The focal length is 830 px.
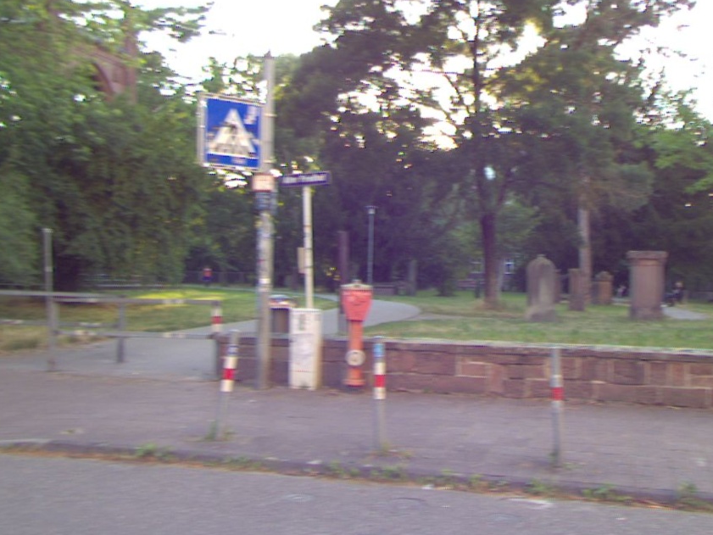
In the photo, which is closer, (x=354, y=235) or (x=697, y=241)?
(x=697, y=241)

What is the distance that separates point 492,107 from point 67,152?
1187 centimetres

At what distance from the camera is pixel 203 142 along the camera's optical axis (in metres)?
9.72

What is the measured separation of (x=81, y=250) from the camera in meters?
22.1

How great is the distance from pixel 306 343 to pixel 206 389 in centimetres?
278

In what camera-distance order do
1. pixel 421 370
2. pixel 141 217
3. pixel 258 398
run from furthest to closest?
pixel 141 217, pixel 421 370, pixel 258 398

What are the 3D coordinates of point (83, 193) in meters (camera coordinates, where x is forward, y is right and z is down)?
(23.32, -7.39, -1.91)

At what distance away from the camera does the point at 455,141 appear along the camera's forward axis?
81.5ft

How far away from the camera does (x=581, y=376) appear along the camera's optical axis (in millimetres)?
9363

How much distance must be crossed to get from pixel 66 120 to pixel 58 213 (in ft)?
9.66

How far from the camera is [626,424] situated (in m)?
7.88

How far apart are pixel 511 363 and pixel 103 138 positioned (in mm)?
16708

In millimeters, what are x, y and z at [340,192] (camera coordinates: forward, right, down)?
(54111, -938, -4675)

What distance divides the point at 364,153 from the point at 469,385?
1737cm

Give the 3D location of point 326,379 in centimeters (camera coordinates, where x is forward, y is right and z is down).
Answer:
(1021, -35, 131)

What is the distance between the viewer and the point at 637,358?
9.17 metres

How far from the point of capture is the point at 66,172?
2330 cm

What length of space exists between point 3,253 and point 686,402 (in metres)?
10.9

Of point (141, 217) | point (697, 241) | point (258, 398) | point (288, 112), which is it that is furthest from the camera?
point (697, 241)

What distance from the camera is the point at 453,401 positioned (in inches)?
350

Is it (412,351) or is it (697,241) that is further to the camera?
(697,241)

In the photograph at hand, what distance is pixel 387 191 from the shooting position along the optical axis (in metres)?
54.2

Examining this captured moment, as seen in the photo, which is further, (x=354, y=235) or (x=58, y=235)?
(x=354, y=235)
